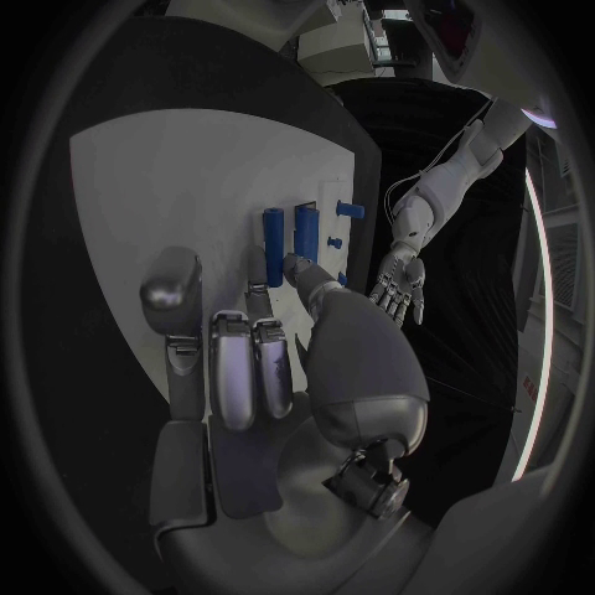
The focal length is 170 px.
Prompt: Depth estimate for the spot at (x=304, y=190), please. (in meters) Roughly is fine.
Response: Looks like 0.18 meters.

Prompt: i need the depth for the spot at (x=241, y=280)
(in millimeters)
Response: The depth is 139 millimeters.

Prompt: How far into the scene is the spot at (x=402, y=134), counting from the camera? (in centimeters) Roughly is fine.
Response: Roughly 85 centimeters from the viewpoint.

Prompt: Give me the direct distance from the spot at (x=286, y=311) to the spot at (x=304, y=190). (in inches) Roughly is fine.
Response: They're about 5 inches apart.

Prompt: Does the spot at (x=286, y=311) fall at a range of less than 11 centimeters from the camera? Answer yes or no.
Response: no

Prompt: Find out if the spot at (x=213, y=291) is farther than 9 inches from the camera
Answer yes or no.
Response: no

